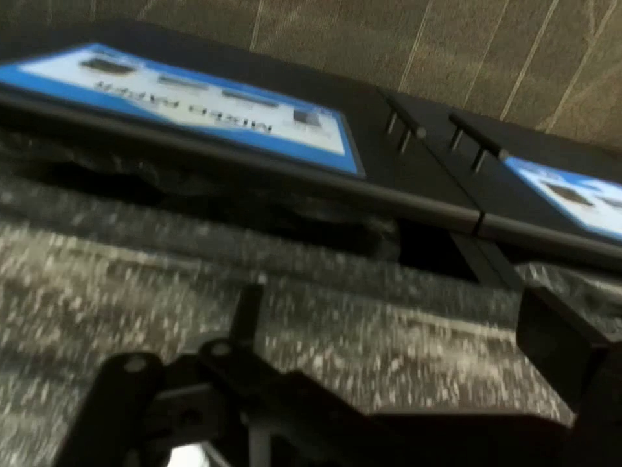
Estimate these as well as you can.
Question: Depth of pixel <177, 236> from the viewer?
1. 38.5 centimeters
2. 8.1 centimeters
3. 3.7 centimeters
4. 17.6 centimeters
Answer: 4

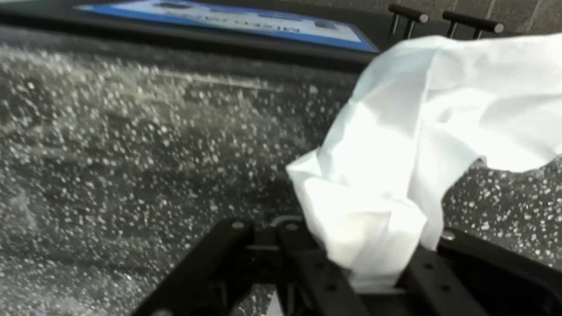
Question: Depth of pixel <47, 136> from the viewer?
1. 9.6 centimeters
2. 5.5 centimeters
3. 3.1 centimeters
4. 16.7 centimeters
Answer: 4

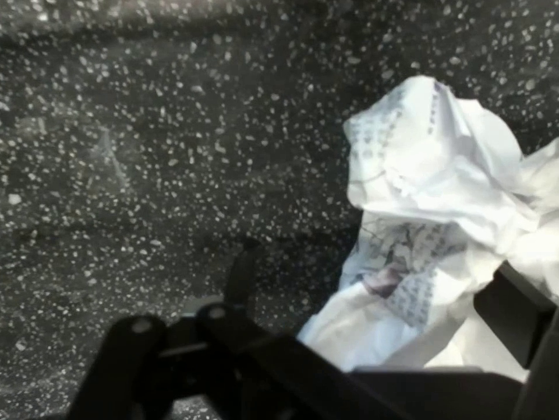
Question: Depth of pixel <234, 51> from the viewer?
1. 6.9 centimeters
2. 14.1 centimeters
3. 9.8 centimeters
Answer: 2

